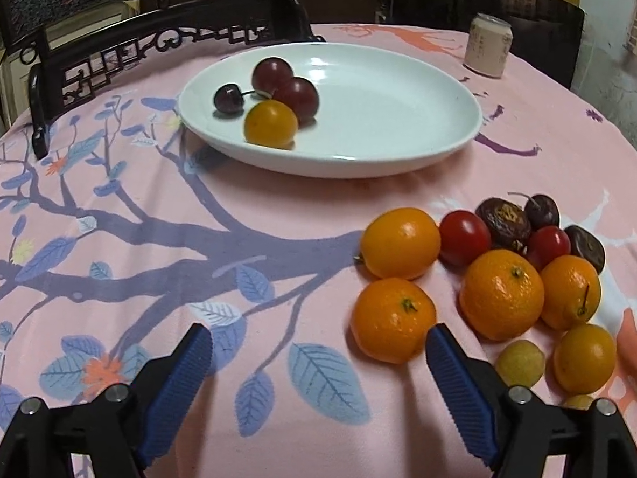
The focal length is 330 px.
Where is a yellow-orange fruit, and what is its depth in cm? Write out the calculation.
Position in the image: (271, 123)
Edges: (244, 118), (297, 129)
Size in the image = √((297 − 244)² + (129 − 118)²) = 54 px
Physical size ≈ 3.6 cm
Distance from the camera = focal length × physical size / size in the image = 330 × 3.6 / 54 = 22.0 cm
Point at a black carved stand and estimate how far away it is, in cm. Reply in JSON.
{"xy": [182, 17], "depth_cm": 32.4}
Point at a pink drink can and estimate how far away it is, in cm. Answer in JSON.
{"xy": [489, 45], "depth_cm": 36.6}
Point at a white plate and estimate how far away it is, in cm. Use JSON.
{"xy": [398, 112], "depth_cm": 28.1}
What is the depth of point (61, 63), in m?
0.262
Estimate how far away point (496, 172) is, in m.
0.237
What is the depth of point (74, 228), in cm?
18.7
